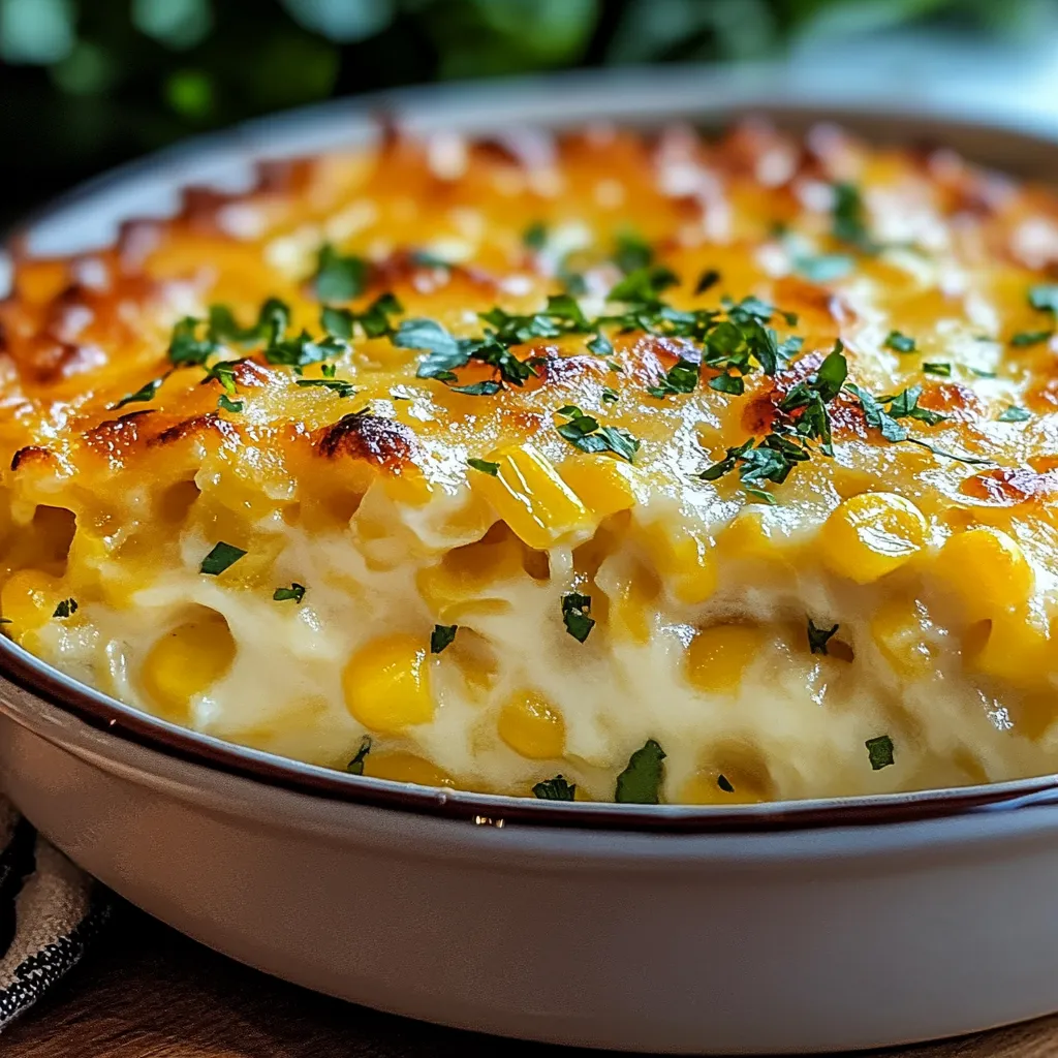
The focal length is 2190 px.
Q1. I need the length of the yellow corn kernel located at 530,496.
A1. 0.012 m

Q2. Tell me the distance from the viewpoint to the green herb flake located at 596,435.
A2. 0.244 m

Q3. What depth would a depth sensor at the camera report for the yellow corn kernel located at 530,496?
A3. 0.234 m

Q4. Any idea how wide the yellow corn kernel located at 530,496 is?
A4. 0.008 m

